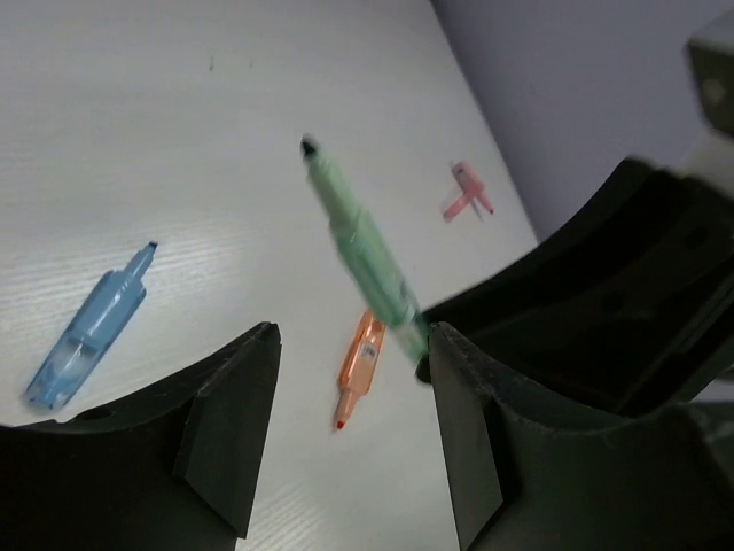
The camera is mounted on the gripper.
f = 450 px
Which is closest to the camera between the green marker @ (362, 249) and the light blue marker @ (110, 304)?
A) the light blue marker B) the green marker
B

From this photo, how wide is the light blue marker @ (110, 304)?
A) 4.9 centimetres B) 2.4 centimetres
B

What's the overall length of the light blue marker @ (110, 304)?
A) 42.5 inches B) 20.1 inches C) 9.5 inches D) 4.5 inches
D

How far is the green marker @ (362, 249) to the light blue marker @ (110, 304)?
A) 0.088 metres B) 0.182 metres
B

